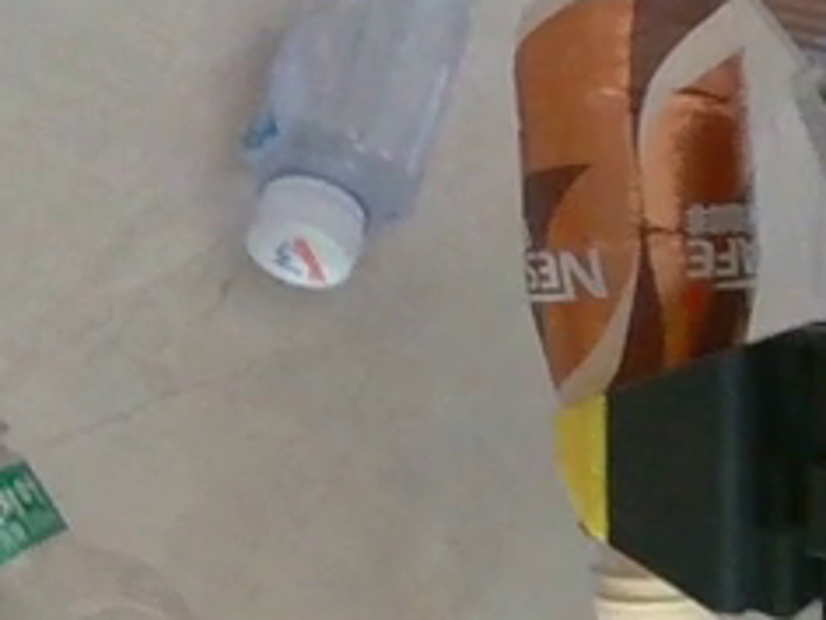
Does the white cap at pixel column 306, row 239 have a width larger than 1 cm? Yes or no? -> Yes.
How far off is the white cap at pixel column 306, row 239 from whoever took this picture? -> Approximately 39.2 cm.
